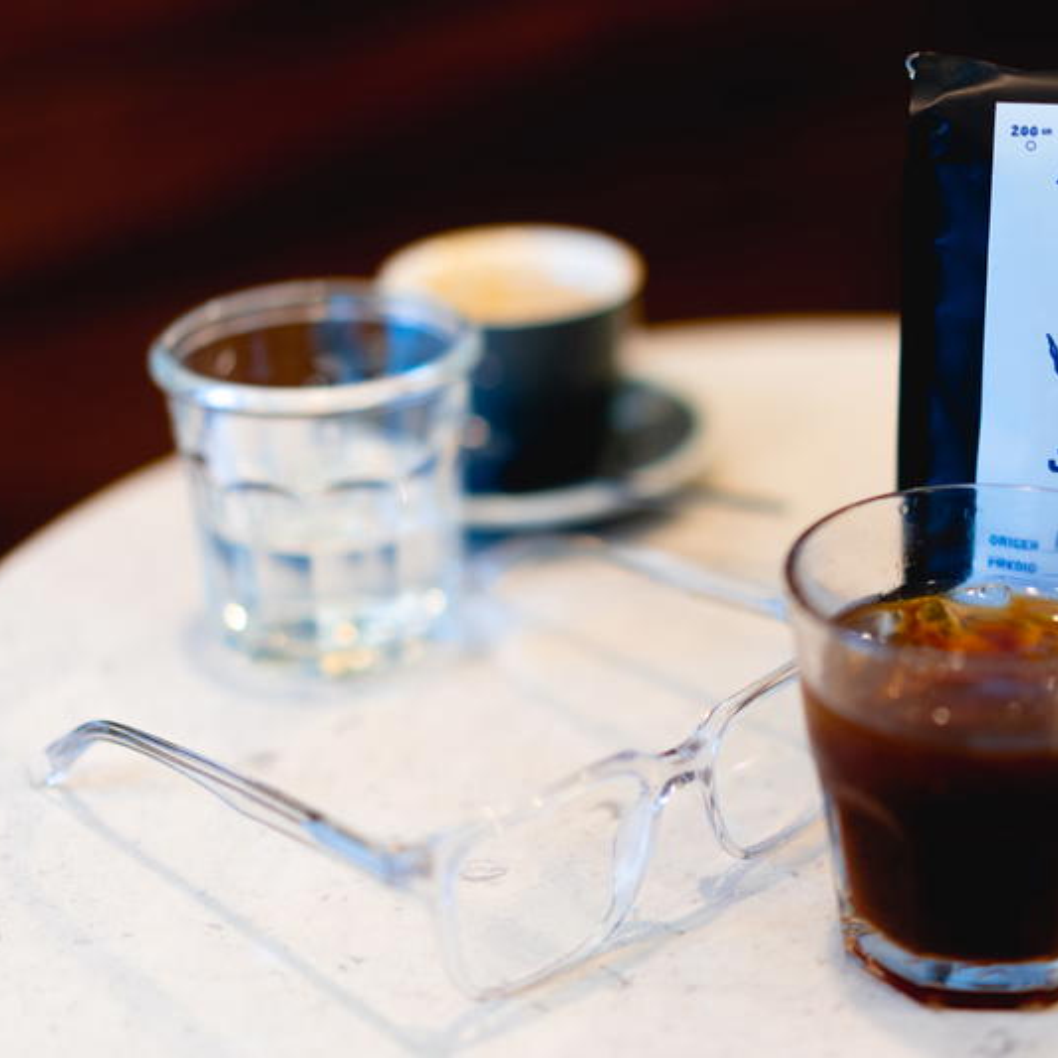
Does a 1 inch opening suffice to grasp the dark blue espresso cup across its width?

Nope

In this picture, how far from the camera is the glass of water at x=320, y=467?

24.2 inches

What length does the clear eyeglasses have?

5.7 inches

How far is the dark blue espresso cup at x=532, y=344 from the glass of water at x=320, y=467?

3.2 inches

